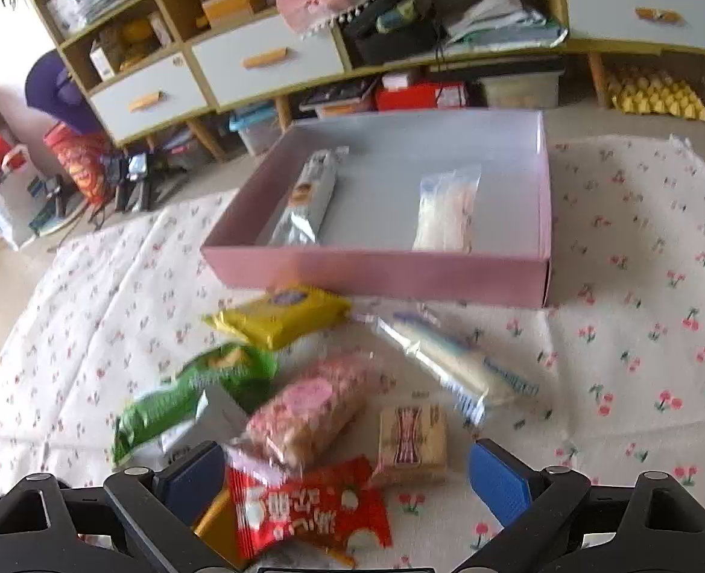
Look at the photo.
Operator: ok so point [44, 251] and point [426, 207], which one is further away from the camera in this shot
Robot: Point [44, 251].
Operator: Point [180, 218] or point [333, 0], which one's closer?
Robot: Point [180, 218].
Operator: whats closer to the camera point [527, 481] or point [198, 132]
Robot: Point [527, 481].
Operator: Please compute the straight-line distance between point [527, 481] and point [198, 132].
Robot: 133 centimeters.
Operator: From the camera, how far is point [457, 467]?
Robot: 22 centimeters.
Operator: How far do you reckon point [426, 207] is from point [457, 467]?
Robot: 20 centimeters.
